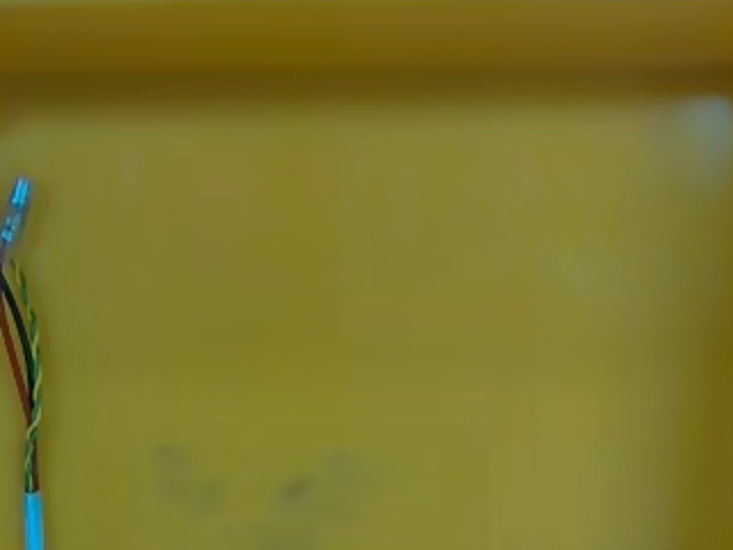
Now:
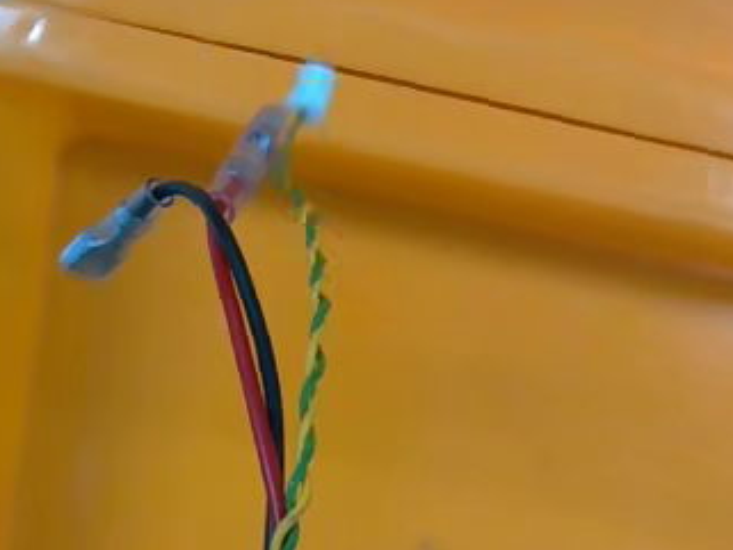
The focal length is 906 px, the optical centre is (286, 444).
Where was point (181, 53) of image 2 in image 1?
out of view
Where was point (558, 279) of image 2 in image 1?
[221, 117]
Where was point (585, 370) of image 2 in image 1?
[282, 213]
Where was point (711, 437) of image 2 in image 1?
[443, 254]
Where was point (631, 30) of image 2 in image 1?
out of view
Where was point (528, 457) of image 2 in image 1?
[249, 325]
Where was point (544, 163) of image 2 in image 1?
out of view
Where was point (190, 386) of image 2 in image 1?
out of view
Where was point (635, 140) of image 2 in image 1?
out of view
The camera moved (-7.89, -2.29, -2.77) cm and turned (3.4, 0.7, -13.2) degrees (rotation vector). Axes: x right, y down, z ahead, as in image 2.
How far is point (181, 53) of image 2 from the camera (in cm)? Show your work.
In image 1: out of view, so can't triangulate
Depth by eye ~ 18.6 cm
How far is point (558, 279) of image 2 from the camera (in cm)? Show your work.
In image 1: (221, 117)
Lens distortion: small
Corrected for the turn = (221, 117) rotated by (-3.4, -0.7, 13.2) degrees = (280, 169)
Parallax in x = 280 - 558 = -278 px
Pixels from centre = 280 - 286 = -6 px
Depth = (focal length * move right - pixels from centre * move ahead) / parallax = (906 * (-7.89) - (-6) * (-2.77)) / (-278) = (-7148.34 - 16.62) / (-278) = -7164.96 / (-278) = 25.8 cm
